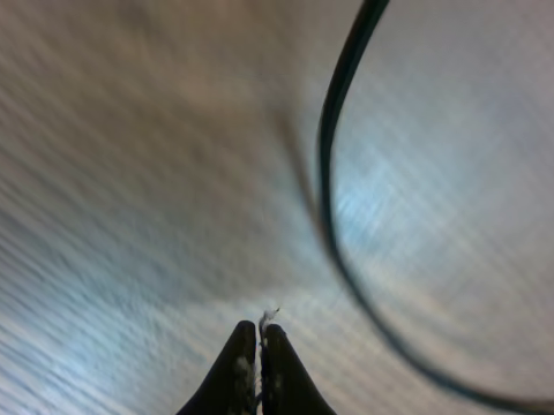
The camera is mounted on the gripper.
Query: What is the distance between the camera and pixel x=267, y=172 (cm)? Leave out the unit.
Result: 13.6
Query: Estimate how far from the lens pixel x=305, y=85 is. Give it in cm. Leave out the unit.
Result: 13.0
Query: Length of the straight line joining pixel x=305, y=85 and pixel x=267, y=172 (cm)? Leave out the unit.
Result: 3.3
